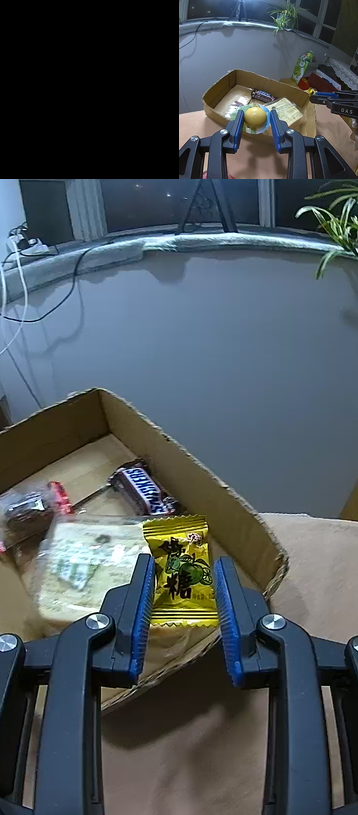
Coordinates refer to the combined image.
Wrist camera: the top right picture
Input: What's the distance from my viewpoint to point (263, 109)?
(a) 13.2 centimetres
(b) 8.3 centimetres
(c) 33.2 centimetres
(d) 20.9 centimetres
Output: a
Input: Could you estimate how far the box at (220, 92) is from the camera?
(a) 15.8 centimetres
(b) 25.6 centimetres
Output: b
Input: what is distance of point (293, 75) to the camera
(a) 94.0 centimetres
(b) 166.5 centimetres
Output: a
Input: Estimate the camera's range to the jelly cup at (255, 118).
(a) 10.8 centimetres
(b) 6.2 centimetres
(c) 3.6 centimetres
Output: a
